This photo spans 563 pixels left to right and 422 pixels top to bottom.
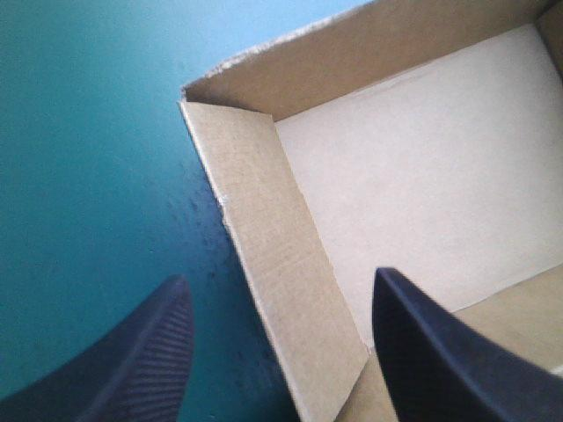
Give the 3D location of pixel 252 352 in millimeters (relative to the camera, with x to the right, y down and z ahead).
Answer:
(-19, 119, 319)

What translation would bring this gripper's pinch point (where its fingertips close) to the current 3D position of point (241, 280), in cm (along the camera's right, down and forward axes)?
(-2.9, 3.7, 20.5)

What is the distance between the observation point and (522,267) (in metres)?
0.332

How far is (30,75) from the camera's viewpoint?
33.9 cm

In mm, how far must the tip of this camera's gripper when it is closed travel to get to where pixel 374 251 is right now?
223

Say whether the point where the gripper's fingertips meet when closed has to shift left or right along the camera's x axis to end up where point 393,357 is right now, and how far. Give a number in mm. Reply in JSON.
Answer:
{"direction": "right", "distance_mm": 25}

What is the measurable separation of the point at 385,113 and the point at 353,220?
0.290 feet

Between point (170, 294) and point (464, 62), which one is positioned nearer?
point (170, 294)

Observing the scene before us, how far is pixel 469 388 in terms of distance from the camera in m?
0.065

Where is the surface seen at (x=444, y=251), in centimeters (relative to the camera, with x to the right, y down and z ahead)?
(12.6, 4.8, 33.1)

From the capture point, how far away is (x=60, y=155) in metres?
0.332

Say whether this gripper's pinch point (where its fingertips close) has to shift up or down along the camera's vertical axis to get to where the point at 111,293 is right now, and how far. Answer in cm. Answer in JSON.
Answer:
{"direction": "down", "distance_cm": 4.5}

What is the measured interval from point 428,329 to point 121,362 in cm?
5.7

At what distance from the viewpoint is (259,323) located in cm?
32.0

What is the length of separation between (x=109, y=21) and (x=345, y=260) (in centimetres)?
26.2

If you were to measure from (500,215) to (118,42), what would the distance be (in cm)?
32.5

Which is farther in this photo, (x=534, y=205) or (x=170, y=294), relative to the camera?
(x=534, y=205)

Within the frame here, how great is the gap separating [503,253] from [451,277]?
0.044 meters

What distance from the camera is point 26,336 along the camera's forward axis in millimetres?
315

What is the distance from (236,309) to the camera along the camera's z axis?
323mm

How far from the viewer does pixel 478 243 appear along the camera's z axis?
0.332 meters

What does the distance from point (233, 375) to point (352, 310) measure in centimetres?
9.8

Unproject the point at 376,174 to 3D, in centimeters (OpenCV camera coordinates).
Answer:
(7.7, -1.1, 33.9)

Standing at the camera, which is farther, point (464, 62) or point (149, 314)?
point (464, 62)

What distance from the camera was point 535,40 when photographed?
0.353 m
